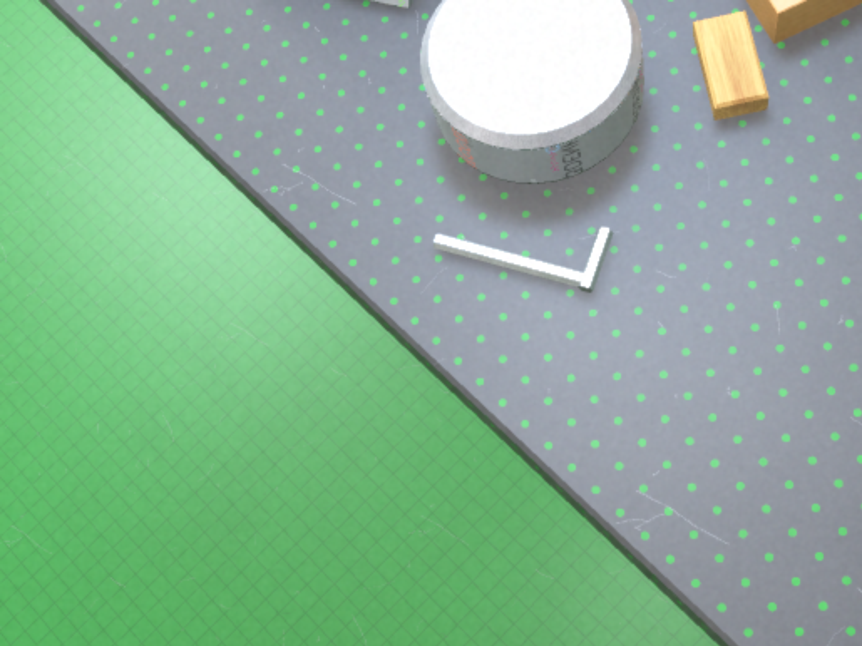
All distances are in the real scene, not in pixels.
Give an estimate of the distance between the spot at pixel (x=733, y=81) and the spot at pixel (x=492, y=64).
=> 3.7 in
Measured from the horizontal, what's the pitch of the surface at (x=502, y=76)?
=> 0 deg
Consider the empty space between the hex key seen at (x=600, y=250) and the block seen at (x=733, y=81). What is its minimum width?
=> 2.4 in
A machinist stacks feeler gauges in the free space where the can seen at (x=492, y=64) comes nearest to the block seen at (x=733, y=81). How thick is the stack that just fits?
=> 0.9 in
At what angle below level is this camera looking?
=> 66 deg
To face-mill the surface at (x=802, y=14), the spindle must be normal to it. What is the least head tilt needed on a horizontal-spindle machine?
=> 0 deg
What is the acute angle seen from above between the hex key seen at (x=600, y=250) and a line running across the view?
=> 21 deg
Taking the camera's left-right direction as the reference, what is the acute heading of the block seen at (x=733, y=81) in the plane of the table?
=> 82 deg
